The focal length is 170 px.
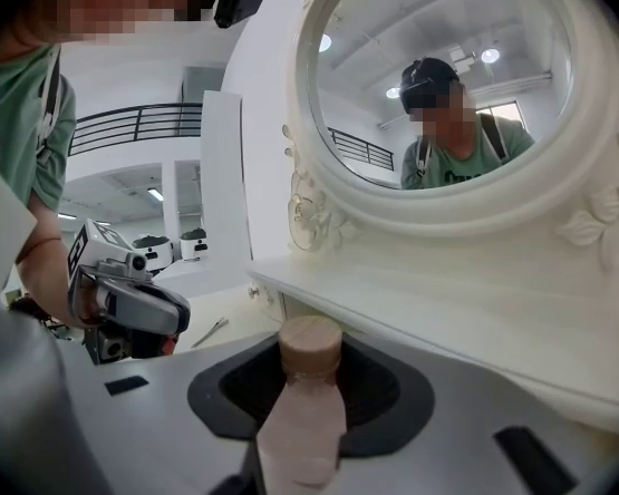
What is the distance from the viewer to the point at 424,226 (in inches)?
6.19

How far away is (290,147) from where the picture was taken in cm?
36.5

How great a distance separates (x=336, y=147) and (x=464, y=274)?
294mm

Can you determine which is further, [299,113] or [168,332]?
[299,113]

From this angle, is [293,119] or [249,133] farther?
[249,133]

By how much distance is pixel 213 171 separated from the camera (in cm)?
86.3

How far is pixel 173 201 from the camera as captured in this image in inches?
91.95

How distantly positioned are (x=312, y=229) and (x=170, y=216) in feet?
10.054

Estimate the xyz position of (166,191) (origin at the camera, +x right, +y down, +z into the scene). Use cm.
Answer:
(-239.4, -96.5, 227.1)

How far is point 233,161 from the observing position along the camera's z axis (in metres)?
0.922

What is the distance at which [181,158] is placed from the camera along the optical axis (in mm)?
2368

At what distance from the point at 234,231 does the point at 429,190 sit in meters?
0.980

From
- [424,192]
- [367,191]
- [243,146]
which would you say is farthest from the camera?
[243,146]

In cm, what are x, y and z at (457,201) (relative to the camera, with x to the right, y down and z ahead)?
(13.8, -4.4, 12.5)

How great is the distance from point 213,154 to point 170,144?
2725 mm

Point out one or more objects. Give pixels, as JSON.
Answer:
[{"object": "small bottle", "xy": [303, 418]}]

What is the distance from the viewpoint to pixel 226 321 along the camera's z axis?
280mm

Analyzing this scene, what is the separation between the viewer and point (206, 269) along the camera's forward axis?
882 mm
